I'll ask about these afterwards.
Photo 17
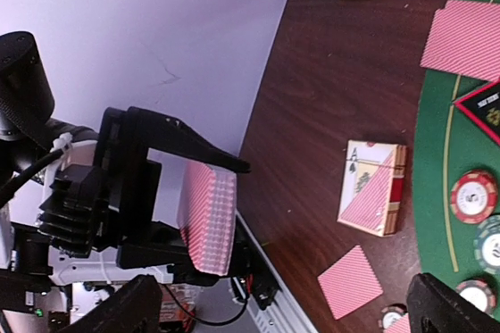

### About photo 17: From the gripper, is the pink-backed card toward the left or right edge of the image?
right

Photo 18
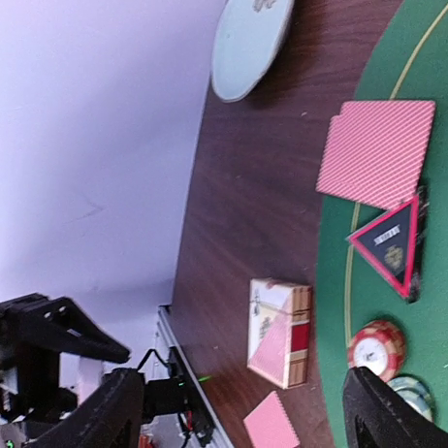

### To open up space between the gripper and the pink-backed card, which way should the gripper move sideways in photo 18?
left

